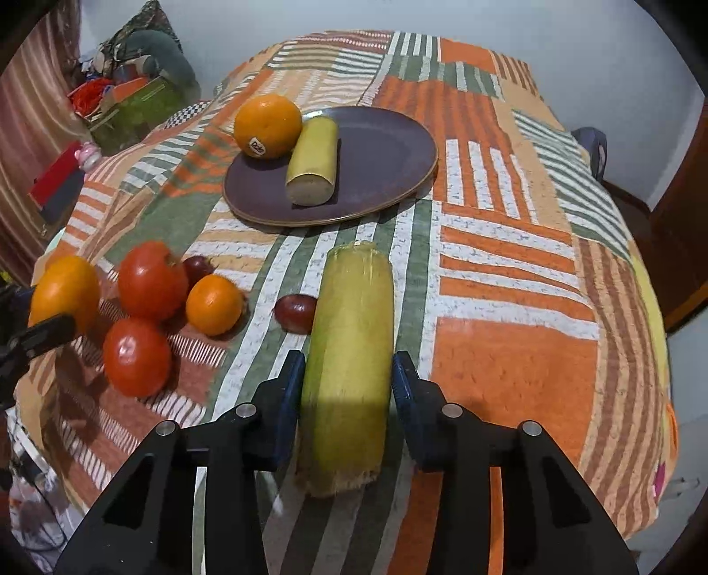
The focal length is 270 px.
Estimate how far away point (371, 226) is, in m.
0.176
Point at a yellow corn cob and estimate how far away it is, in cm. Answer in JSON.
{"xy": [348, 372], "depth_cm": 9.5}
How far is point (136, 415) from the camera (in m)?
0.117
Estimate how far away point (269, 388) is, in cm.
8.8
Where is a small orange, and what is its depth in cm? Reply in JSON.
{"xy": [269, 122], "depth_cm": 20.3}
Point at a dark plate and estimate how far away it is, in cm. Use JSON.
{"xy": [387, 152], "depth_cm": 21.9}
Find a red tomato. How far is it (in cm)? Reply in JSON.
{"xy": [136, 350], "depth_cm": 11.2}
